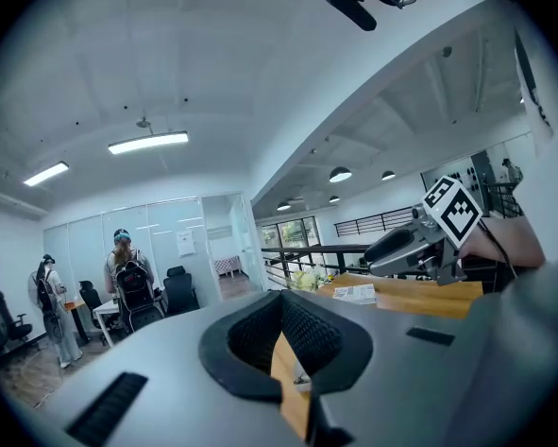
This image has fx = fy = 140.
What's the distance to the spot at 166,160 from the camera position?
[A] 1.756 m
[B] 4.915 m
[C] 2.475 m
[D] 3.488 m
C
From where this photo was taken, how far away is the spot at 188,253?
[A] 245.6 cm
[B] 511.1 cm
A
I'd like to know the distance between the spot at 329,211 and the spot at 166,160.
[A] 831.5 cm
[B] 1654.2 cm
A
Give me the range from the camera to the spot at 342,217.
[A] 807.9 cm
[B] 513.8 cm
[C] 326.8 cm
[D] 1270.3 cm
A
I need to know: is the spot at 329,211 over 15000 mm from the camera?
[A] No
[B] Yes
A
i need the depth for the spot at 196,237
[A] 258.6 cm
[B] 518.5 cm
A
